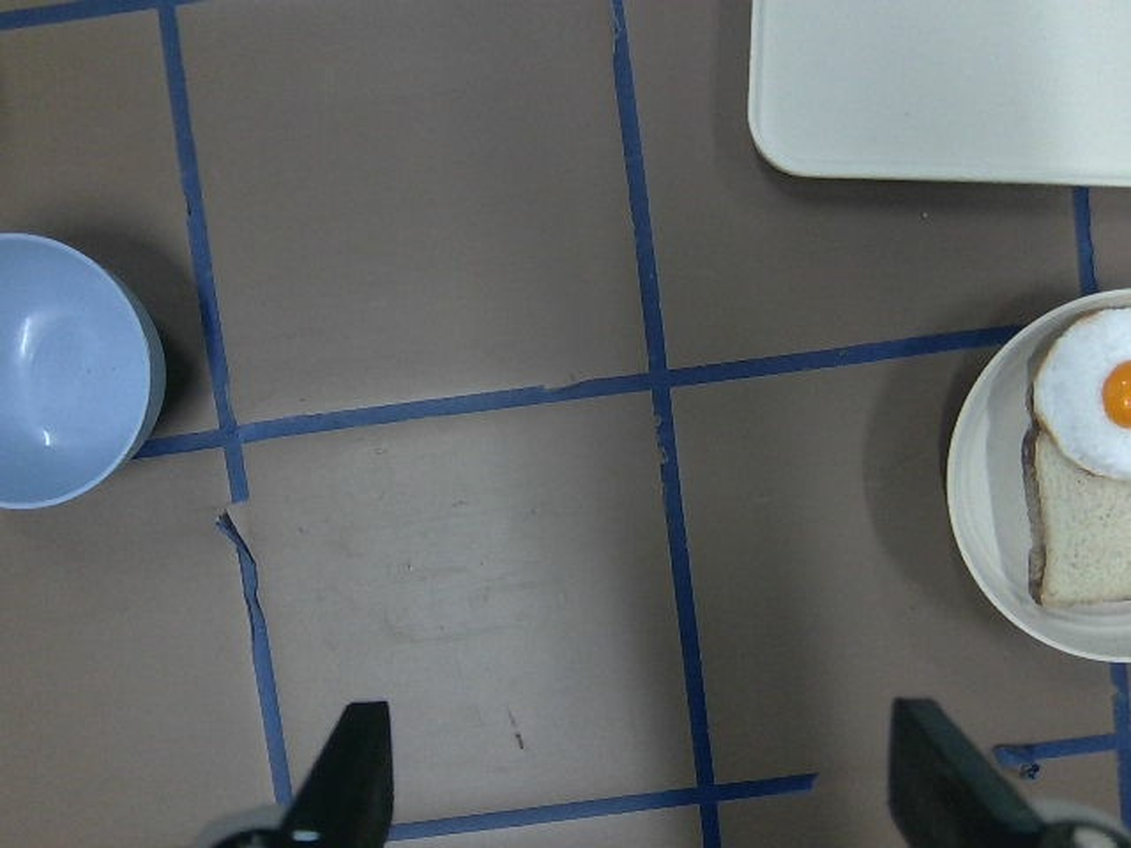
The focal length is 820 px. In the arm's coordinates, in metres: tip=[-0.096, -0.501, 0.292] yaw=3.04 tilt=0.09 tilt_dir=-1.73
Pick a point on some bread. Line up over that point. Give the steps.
Bread: pixel (1078, 507)
Where the gripper would land: (594, 519)
Gap right in the image ≈ 0.258 m
Gap up in the image ≈ 0.004 m
Image right, in the arm's axes = (cos(yaw), sin(yaw)) = (cos(3.04), sin(3.04)) = (-0.995, 0.101)
Image up, in the arm's axes = (-sin(yaw), cos(yaw)) = (-0.101, -0.995)
Move = gap right · image right + gap up · image up = 0.258 · (-0.995, 0.101) + 0.004 · (-0.101, -0.995) = (-0.257, 0.022) m
New position = tip + move = (-0.096, -0.501) + (-0.257, 0.022) = (-0.353, -0.479) m
Distance to move = √((-0.257)² + 0.022²) = 0.258 m
Lined up before the move (within 0.02 m)? 0.258 ≥ 0.02, so no
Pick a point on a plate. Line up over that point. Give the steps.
Plate: pixel (983, 463)
Where the gripper would land: (594, 519)
Gap right in the image ≈ 0.212 m
Gap up in the image ≈ 0.028 m
Image right, in the arm's axes = (cos(yaw), sin(yaw)) = (cos(3.04), sin(3.04)) = (-0.995, 0.101)
Image up, in the arm's axes = (-sin(yaw), cos(yaw)) = (-0.101, -0.995)
Move = gap right · image right + gap up · image up = 0.212 · (-0.995, 0.101) + 0.028 · (-0.101, -0.995) = (-0.214, -0.006) m
New position = tip + move = (-0.096, -0.501) + (-0.214, -0.006) = (-0.310, -0.507) m
Distance to move = √((-0.214)² + (-0.006)²) = 0.214 m
Lined up before the move (within 0.02 m)? 0.214 ≥ 0.02, so no
